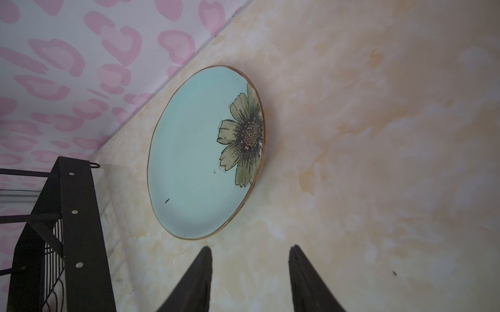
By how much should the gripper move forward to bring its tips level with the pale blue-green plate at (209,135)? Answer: About 16.1 centimetres
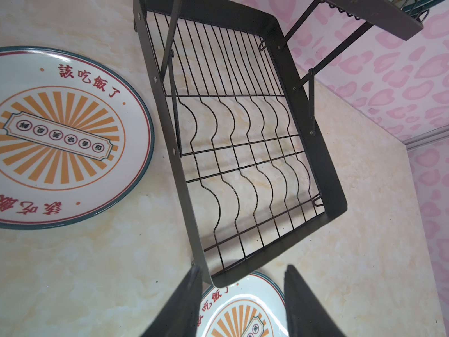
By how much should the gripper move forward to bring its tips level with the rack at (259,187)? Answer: About 22.5 centimetres
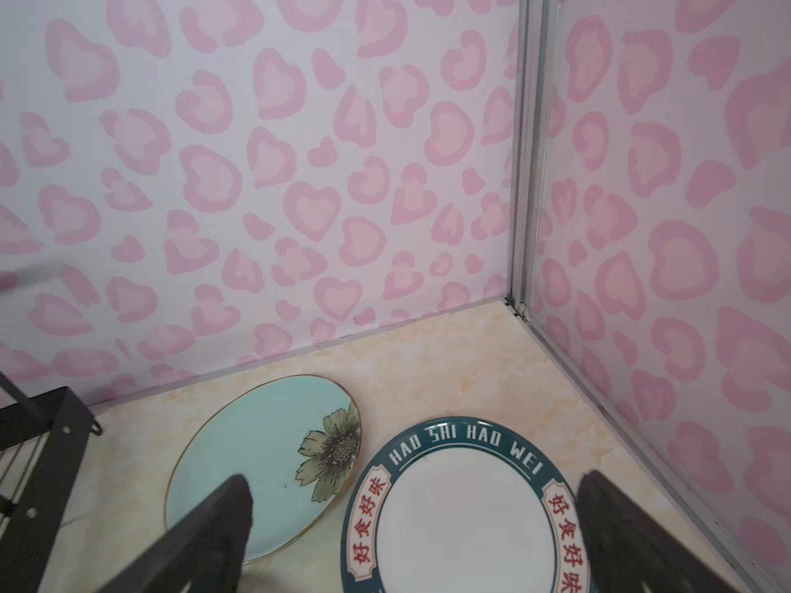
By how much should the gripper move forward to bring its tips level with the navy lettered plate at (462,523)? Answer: About 12.7 centimetres
